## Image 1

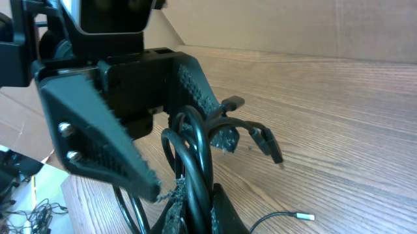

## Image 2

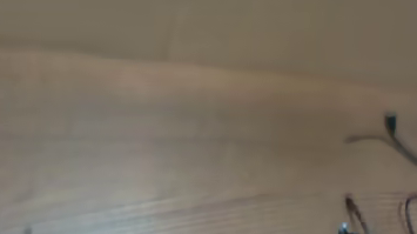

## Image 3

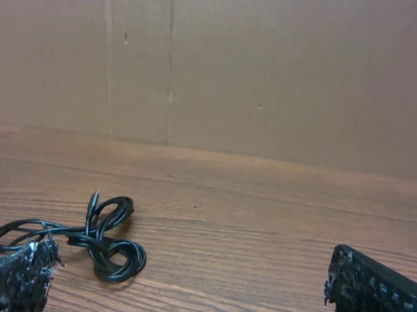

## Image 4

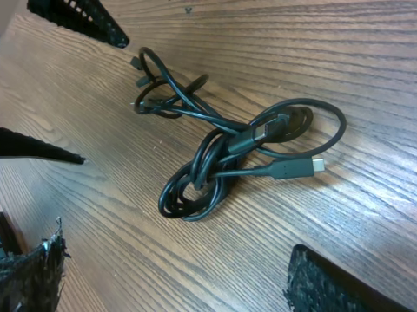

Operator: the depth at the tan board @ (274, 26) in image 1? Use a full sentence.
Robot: Looking through the camera, the tan board @ (274, 26) in image 1 is about 571 millimetres away.
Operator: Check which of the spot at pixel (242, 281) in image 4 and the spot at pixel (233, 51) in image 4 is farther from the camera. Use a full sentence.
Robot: Between the spot at pixel (233, 51) in image 4 and the spot at pixel (242, 281) in image 4, the one that lies farther from the camera is the spot at pixel (233, 51) in image 4.
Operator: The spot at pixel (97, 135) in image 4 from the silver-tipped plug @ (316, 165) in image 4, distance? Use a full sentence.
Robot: The estimated distance from the silver-tipped plug @ (316, 165) in image 4 to the spot at pixel (97, 135) in image 4 is 293 millimetres.
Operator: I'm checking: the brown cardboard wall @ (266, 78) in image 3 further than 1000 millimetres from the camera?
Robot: no
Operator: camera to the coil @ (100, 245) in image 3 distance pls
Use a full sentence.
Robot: The coil @ (100, 245) in image 3 is at a depth of 298 millimetres.
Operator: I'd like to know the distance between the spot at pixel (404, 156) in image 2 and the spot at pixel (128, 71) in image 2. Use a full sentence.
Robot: In the real scene, the spot at pixel (404, 156) in image 2 and the spot at pixel (128, 71) in image 2 are separated by 550 millimetres, point to point.
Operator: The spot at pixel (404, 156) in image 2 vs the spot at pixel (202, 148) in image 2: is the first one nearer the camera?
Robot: no
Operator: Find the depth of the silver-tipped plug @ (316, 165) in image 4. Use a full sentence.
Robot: The estimated depth of the silver-tipped plug @ (316, 165) in image 4 from the camera is 209 millimetres.
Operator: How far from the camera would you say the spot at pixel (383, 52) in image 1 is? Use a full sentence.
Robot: The spot at pixel (383, 52) in image 1 appears at a camera distance of 442 millimetres.
